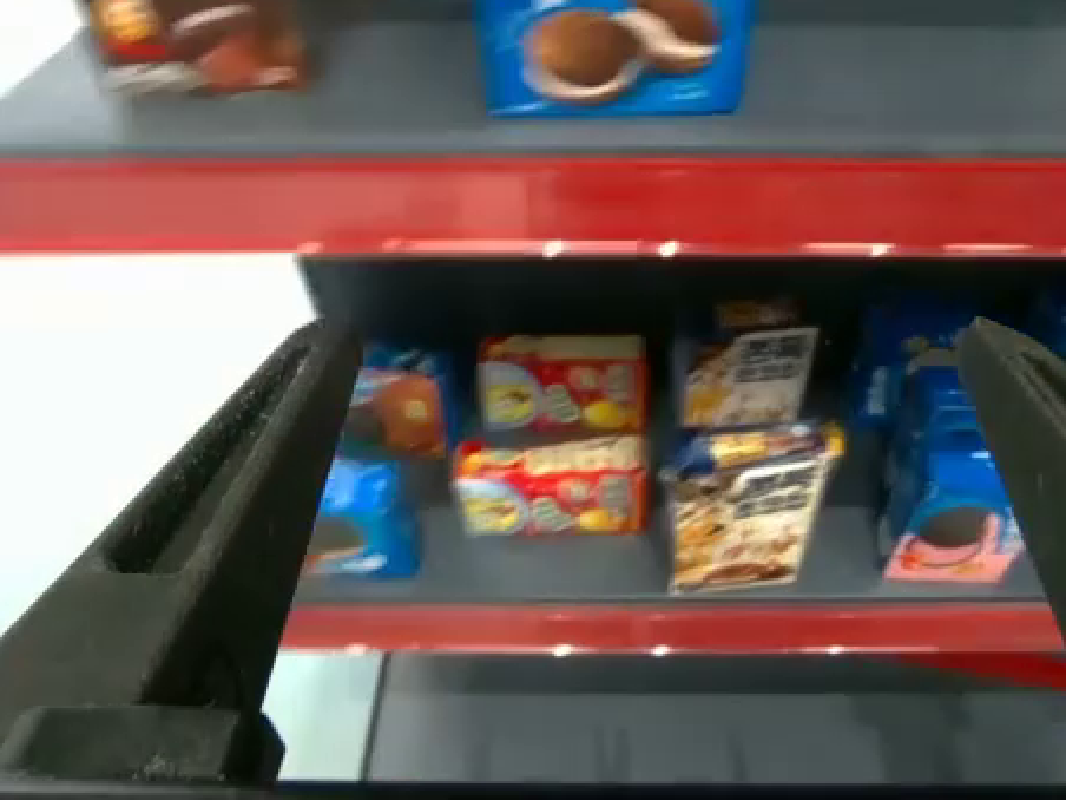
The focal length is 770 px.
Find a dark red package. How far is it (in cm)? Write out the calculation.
Pixel: (187, 8)
Endpoints: (90, 21), (295, 21)
Apparent size = 295 - 90 = 205 px
True size: about 8.1 cm
Depth = focal length * true size / apparent size = 770 * 8.1 / 205 = 30.4 cm
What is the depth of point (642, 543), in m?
0.612
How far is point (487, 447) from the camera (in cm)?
58.3
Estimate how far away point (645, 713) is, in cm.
87.9
